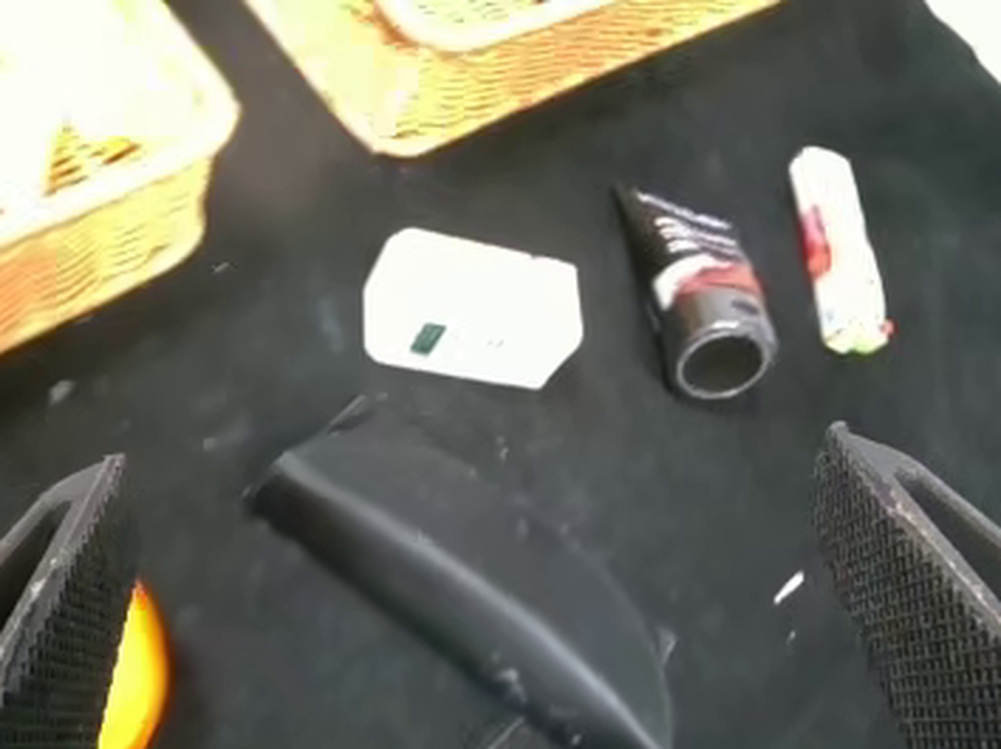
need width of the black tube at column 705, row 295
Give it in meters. About 0.051 m across.
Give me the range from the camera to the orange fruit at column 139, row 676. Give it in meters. Maybe 0.260 m.
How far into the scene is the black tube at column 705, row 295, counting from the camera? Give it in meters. I'd say 0.416 m.
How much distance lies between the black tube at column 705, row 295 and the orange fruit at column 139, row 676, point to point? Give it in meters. ~0.301 m
